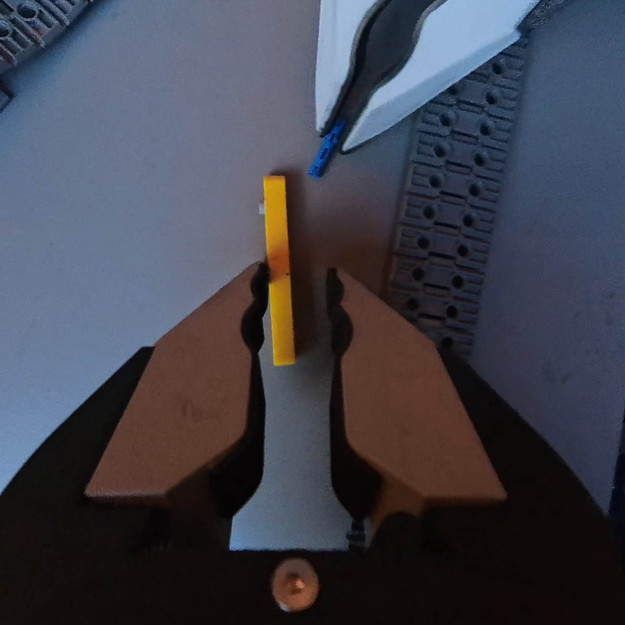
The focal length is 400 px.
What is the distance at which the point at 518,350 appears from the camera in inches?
6.63

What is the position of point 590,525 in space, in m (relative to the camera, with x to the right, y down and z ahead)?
(0.042, 0.032, 0.062)

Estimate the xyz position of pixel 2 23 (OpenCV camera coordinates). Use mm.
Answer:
(-106, -99, 131)

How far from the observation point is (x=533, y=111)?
0.17 metres

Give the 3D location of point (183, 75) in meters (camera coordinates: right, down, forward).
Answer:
(-0.049, -0.090, 0.148)

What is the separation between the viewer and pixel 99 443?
7.1 centimetres

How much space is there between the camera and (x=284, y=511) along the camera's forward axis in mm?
158

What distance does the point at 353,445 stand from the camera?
0.07 m

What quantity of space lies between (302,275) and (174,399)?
3.39 inches

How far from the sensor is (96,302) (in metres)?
0.15

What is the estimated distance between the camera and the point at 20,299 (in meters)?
0.14

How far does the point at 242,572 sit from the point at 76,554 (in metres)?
0.03

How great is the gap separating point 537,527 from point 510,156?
0.15 meters

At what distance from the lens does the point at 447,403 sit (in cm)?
8.1

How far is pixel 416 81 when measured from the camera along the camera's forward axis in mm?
124

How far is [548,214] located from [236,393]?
15.4cm

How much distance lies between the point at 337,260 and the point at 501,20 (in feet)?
0.28

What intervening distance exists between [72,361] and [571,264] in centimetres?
20.3
